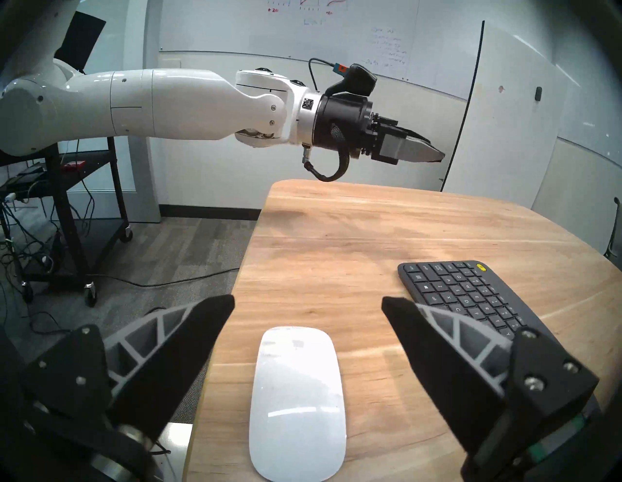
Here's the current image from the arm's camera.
- depth at the mouse at (298,400) (millimetres): 138
- depth at pixel (307,38) (millimetres): 1433
- depth at pixel (291,15) (millimetres): 1344
- depth at pixel (248,373) (millimetres): 164
